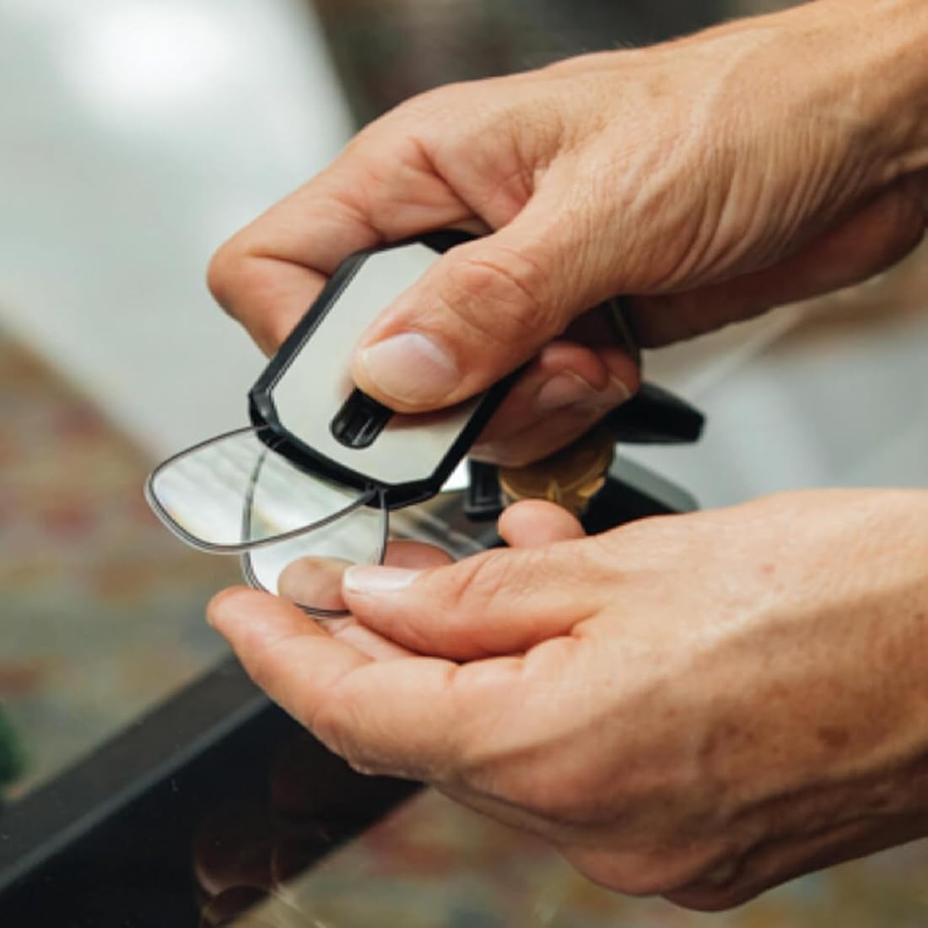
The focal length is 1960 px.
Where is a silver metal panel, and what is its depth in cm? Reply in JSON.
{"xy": [334, 380], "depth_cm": 39.7}
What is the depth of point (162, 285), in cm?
52.9
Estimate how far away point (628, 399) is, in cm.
46.1
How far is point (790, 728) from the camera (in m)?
0.344
